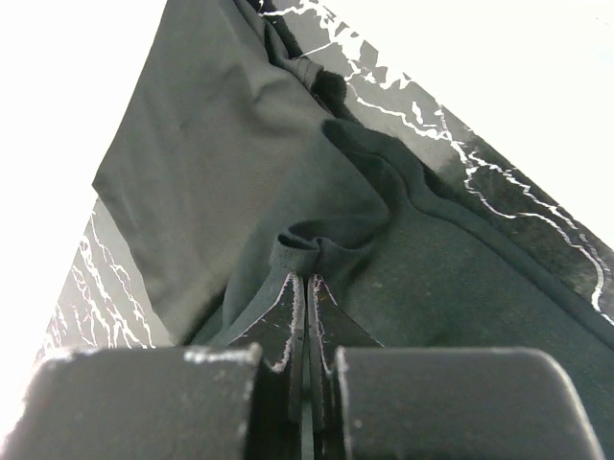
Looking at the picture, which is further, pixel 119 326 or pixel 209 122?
pixel 119 326

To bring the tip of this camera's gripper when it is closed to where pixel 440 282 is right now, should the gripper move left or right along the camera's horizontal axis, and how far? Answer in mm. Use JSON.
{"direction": "right", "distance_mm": 67}

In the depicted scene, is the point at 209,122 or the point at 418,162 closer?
the point at 418,162

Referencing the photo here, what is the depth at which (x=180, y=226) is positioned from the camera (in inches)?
11.50

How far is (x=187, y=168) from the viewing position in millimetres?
282

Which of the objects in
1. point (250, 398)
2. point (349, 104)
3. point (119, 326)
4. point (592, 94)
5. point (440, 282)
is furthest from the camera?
point (119, 326)

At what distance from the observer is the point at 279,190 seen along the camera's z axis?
0.224m

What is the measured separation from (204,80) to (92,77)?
0.450ft

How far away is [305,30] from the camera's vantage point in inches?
9.42

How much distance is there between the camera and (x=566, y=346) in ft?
0.526

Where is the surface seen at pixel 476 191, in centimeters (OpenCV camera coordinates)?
(8.1, -2.1, 18.3)

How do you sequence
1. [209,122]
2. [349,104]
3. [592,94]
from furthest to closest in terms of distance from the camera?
1. [209,122]
2. [349,104]
3. [592,94]

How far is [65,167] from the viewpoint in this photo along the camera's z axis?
0.381m

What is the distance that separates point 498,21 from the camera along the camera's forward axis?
0.173 m

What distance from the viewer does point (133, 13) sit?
313 millimetres

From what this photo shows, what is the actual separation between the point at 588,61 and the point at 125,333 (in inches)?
17.47

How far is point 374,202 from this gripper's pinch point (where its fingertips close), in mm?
71

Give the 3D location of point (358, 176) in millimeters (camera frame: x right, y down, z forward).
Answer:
(25, -30, 198)

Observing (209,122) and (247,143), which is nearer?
(247,143)

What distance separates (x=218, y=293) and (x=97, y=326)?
273 mm

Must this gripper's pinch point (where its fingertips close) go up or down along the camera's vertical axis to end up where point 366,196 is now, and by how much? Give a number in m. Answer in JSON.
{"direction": "up", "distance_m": 0.039}

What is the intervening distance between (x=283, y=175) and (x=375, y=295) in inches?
3.48

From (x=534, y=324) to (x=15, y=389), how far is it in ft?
2.630

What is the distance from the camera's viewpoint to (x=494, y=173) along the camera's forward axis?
0.177 metres

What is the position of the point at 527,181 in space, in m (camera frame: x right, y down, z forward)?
(0.098, -0.024, 0.169)

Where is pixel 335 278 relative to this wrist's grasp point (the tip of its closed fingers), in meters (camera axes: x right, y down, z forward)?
(0.014, 0.003, 0.041)
